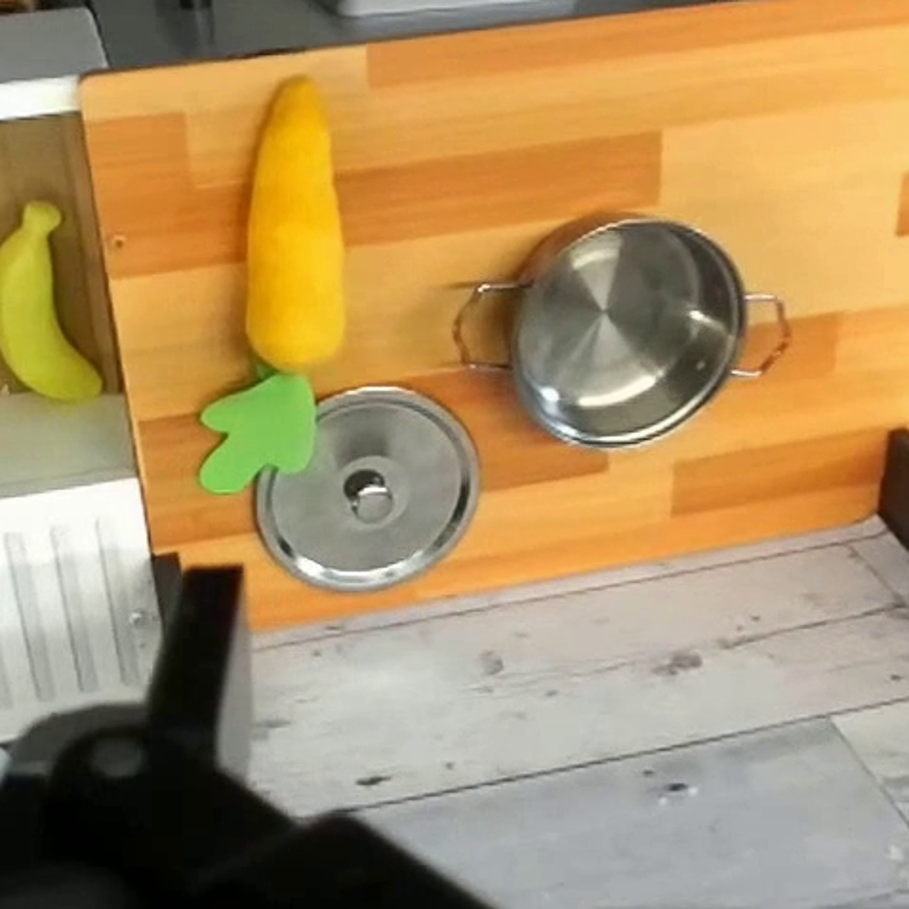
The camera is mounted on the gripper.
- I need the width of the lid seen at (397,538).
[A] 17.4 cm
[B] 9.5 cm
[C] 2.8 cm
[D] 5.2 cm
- B
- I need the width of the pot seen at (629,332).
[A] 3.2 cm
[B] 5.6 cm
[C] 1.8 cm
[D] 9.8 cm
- D
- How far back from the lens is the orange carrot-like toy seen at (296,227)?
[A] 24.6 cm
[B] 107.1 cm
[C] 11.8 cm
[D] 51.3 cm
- D
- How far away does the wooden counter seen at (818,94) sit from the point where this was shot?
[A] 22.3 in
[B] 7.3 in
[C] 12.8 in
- A
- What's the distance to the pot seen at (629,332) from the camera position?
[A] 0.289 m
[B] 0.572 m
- B
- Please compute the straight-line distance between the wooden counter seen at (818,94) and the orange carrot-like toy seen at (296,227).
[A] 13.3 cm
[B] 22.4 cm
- B
